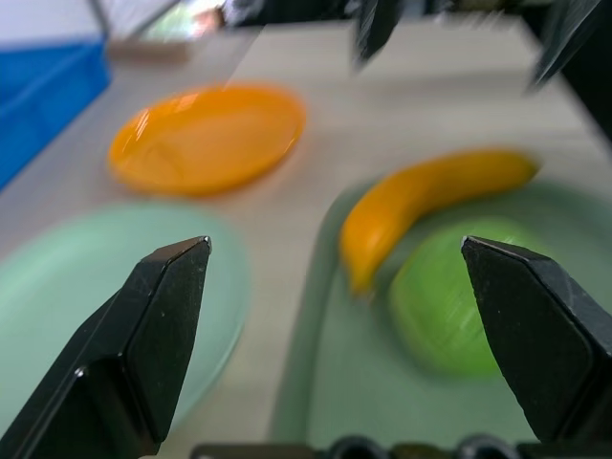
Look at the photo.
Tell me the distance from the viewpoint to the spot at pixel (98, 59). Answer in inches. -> 20.3in.
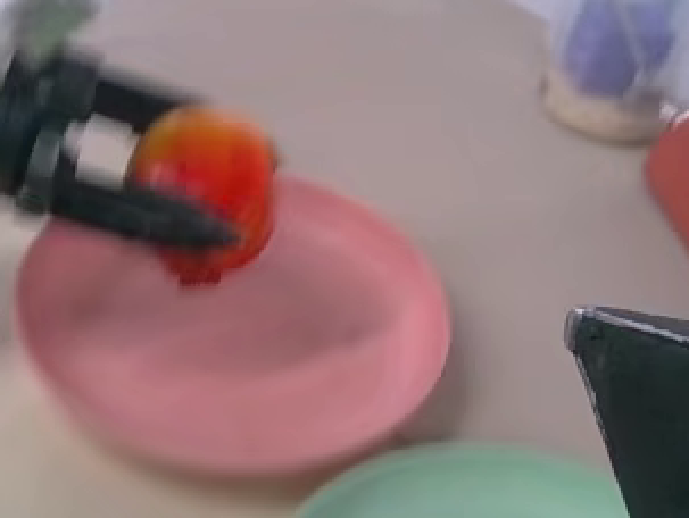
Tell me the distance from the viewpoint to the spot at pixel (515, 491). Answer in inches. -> 13.8in.
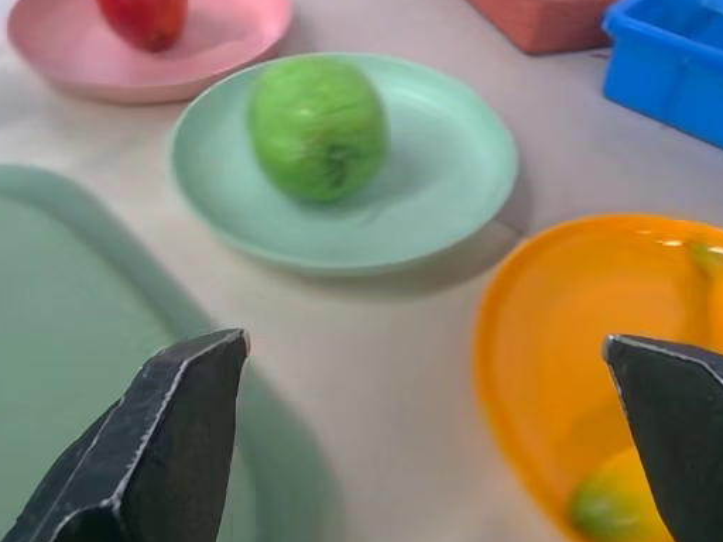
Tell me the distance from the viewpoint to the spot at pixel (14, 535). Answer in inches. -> 2.2in.
